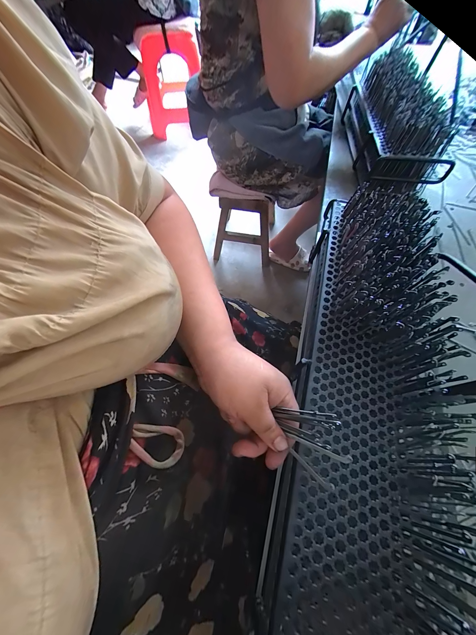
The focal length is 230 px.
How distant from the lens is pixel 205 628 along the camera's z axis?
27.1cm

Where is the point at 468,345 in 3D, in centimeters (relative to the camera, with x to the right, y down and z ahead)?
(36.3, 4.5, 36.9)

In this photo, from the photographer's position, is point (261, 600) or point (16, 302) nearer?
point (16, 302)

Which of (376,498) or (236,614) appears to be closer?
(376,498)

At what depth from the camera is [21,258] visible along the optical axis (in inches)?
4.42

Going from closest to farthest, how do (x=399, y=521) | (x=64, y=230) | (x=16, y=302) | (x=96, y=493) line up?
(x=16, y=302) → (x=64, y=230) → (x=96, y=493) → (x=399, y=521)

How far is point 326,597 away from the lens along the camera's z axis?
178mm

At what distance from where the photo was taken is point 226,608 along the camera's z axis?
282 mm

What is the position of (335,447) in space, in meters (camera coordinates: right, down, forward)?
(0.096, 0.127, 0.229)

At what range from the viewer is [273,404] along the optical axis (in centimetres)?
22.0

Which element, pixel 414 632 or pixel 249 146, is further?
pixel 249 146

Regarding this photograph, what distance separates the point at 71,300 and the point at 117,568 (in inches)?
8.34

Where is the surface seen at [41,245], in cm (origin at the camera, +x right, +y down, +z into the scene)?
(-10.0, -3.6, 11.9)

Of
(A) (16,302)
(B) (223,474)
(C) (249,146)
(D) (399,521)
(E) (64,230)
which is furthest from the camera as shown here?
(C) (249,146)

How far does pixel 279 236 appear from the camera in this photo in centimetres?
100.8

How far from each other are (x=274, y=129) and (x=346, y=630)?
0.889 m

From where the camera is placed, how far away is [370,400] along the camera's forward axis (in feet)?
0.827

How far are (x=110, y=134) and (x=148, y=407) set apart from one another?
23.5 cm

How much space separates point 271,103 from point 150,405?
74.8cm

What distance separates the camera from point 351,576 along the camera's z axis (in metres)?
0.184

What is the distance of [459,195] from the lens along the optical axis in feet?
1.781

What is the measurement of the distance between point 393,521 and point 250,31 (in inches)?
33.24

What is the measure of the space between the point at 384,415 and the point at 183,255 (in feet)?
0.910
